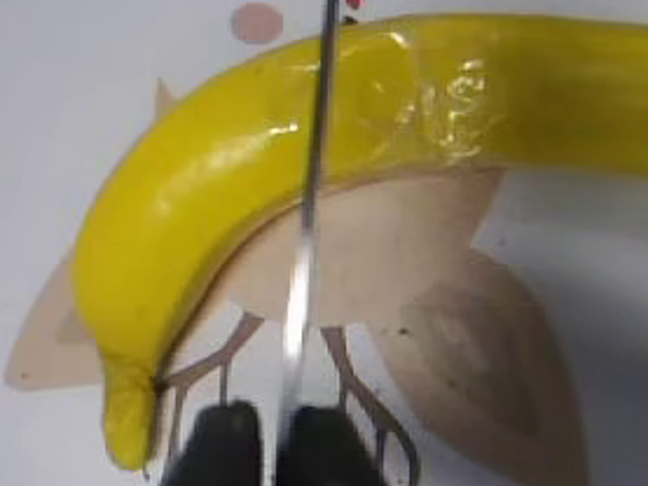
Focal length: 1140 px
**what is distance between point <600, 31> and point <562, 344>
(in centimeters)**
~7.1 cm

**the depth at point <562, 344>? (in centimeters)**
Maybe 26.5 cm.

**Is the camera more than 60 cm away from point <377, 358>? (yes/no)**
no

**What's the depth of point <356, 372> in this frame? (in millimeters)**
272 mm, roughly.

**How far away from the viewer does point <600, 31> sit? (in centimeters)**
Around 24.0 cm.

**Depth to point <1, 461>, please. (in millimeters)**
Estimated at 286 mm.

